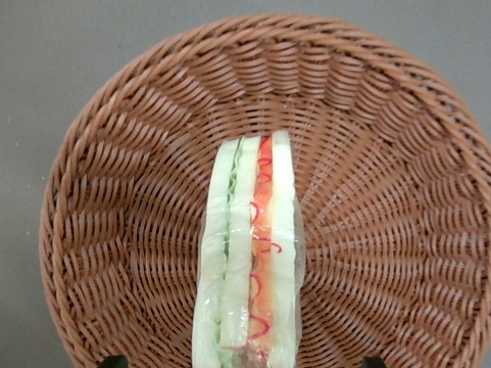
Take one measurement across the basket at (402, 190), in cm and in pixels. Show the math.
True size ~ 28.9 cm
Edges: (73, 359), (474, 121)
Apparent size = sqrt((474 - 73)**2 + (359 - 121)**2) = 466 px
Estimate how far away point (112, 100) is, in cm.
22.4
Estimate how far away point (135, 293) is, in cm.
29.4
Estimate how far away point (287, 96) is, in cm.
26.9
